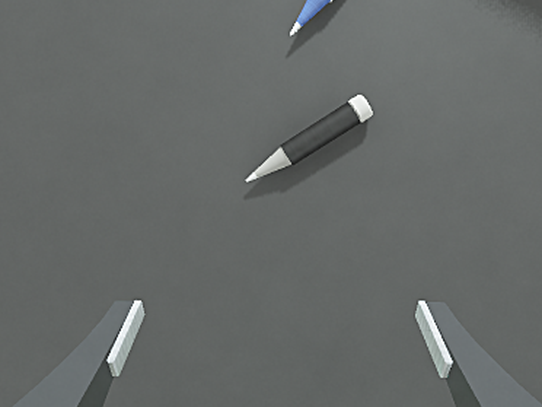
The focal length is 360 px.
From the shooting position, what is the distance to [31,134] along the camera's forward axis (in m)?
0.272

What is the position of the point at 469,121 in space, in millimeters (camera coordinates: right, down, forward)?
(120, -49, 214)

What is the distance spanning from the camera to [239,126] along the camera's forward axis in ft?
0.791

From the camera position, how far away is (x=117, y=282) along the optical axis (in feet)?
0.861

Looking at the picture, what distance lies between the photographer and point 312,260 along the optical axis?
0.235 metres

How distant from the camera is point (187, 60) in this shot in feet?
0.810

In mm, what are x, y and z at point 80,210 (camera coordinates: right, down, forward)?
(-137, 5, 266)

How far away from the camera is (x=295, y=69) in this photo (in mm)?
233

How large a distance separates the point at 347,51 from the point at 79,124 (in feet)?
0.641

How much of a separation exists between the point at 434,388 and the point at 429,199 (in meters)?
0.114

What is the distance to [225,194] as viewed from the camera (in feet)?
0.803

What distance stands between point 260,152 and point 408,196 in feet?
0.322

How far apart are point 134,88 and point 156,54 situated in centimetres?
2.8

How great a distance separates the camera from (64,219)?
0.269 m
